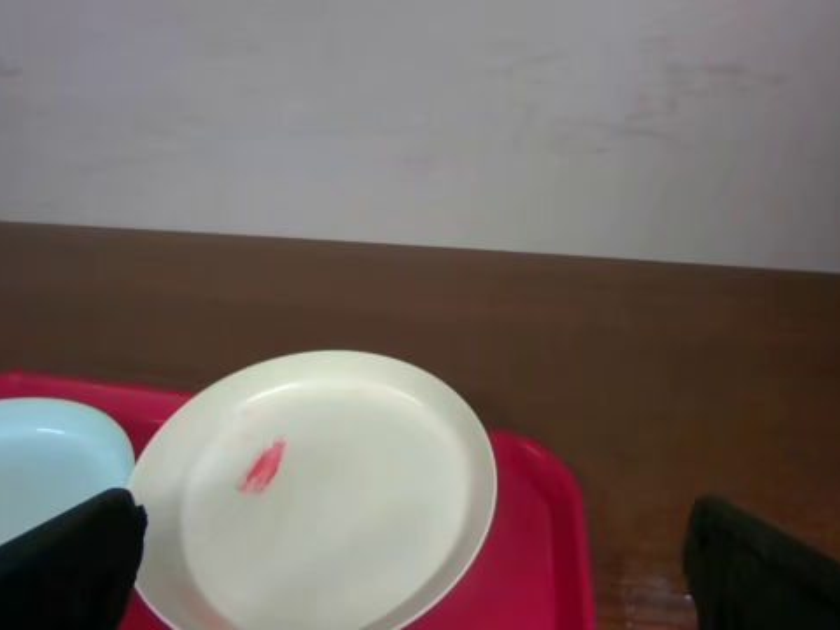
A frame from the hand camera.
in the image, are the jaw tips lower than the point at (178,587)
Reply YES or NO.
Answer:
NO.
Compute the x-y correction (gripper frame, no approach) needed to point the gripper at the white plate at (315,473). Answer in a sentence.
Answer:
The in-plane displacement from the gripper axis to the white plate at (315,473) amounts to 5 cm to the left and 14 cm down.
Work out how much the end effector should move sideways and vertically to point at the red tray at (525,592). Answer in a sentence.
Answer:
You point straight at the red tray after moving 6 cm to the right and 16 cm down.
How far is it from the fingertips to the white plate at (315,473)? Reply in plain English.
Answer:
Distance from the fingertips to the white plate at (315,473): 23 cm.
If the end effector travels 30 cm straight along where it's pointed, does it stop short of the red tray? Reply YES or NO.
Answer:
NO.
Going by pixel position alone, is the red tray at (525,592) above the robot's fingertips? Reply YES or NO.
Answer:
NO.
